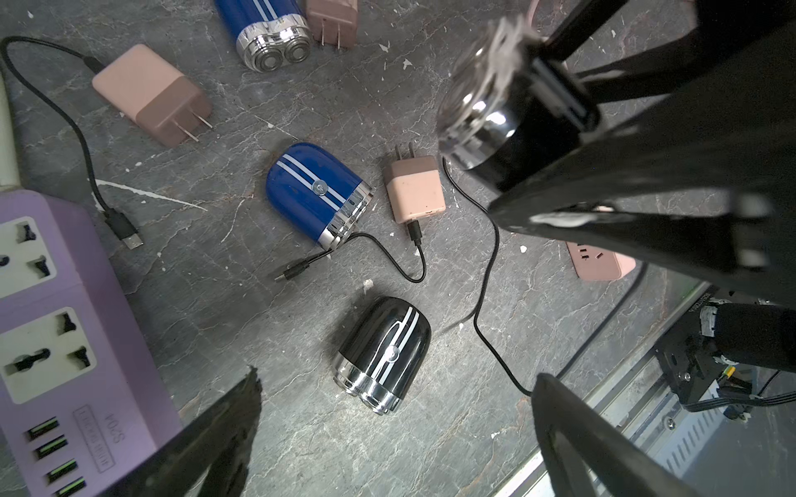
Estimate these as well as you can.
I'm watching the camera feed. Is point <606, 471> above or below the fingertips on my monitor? below
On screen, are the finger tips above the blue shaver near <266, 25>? no
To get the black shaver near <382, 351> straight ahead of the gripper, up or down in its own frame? down
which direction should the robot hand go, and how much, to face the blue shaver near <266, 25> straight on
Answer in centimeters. 9.2 left, then 12.5 up
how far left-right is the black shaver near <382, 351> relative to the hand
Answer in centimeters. 0.9 left
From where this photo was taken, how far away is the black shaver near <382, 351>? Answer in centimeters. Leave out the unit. 18.8
